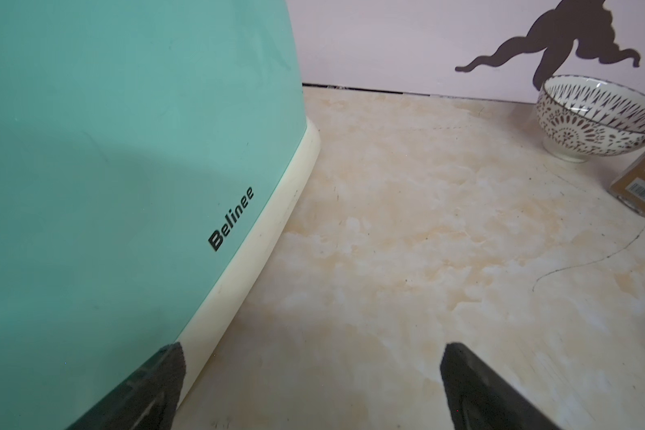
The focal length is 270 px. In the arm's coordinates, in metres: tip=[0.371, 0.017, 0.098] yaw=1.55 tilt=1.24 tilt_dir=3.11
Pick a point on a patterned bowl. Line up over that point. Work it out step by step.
Patterned bowl: pixel (600, 109)
Where the gripper would land: (305, 410)
Offset right in the picture: about 0.344 m
Offset up in the picture: about 0.271 m
Picture right, in the arm's axes = (cos(yaw), sin(yaw)) = (cos(1.55), sin(1.55)) = (0.021, 1.000)
Picture up, in the arm's axes = (-sin(yaw), cos(yaw)) = (-1.000, 0.021)
Move = offset right * picture right + offset up * picture up = 0.344 * (0.021, 1.000) + 0.271 * (-1.000, 0.021) = (-0.264, 0.350) m
Goal = tip + move = (0.371, 0.017) + (-0.264, 0.350) = (0.107, 0.367) m
Distance to move = sqrt((-0.264)^2 + 0.350^2) = 0.438 m
Lined up to begin with (within 0.02 m)? 0.438 >= 0.02, so no
